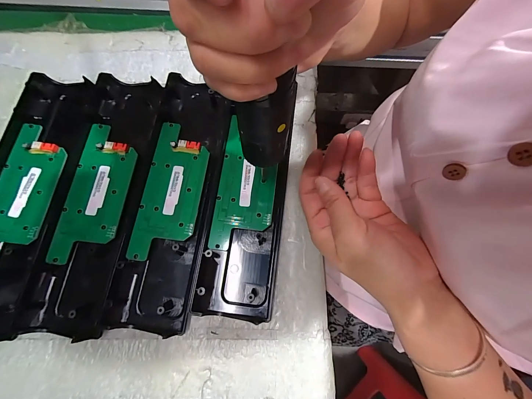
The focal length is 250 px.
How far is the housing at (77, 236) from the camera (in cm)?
23.9
